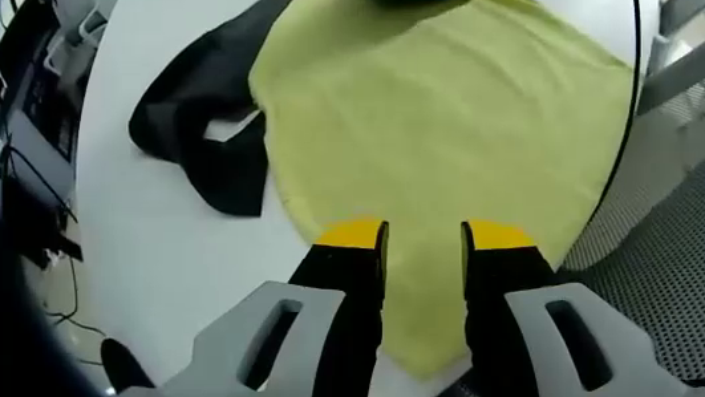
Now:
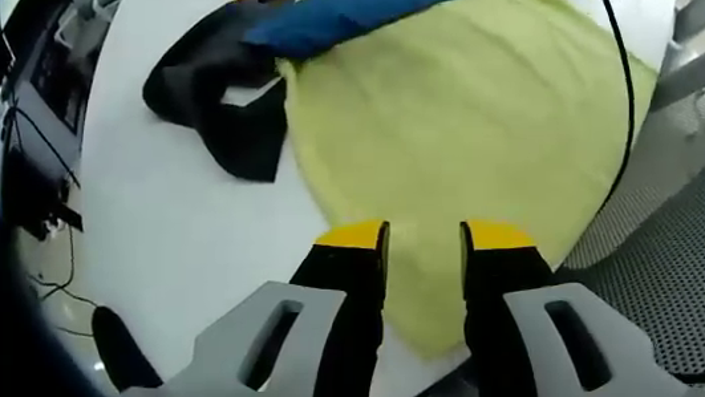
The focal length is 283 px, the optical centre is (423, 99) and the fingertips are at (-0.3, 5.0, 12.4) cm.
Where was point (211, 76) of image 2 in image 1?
[194, 108]
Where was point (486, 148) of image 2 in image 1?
[468, 164]
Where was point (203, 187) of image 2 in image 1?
[190, 223]
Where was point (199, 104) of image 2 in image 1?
[182, 139]
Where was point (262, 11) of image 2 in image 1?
[241, 41]
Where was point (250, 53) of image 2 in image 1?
[230, 85]
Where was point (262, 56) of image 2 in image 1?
[242, 88]
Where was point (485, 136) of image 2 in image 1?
[466, 152]
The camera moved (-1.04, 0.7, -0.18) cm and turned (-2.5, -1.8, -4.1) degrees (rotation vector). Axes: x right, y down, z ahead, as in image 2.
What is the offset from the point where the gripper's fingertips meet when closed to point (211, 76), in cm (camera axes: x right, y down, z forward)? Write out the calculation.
Match in image 1: (194, 108)
Lens distortion: too large to triangulate
Estimated depth ≈ 19.1 cm
Right of the camera ≈ -18.1 cm
Down from the camera ≈ -2.0 cm
From the fingertips = (right, down, depth) - fingertips = (-18.1, -2.0, 19.1) - (-0.3, 5.0, 12.4) = (-17.8, -7.0, 6.7) cm
Would the fingertips close on that exact spot? no
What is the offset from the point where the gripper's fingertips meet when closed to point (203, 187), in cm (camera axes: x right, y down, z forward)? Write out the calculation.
Match in image 1: (190, 223)
Lens distortion: too large to triangulate
Estimated depth ≈ 14.9 cm
Right of the camera ≈ -15.7 cm
Down from the camera ≈ 6.3 cm
From the fingertips = (right, down, depth) - fingertips = (-15.7, 6.3, 14.9) - (-0.3, 5.0, 12.4) = (-15.4, 1.3, 2.5) cm
Would the fingertips close on that exact spot? no
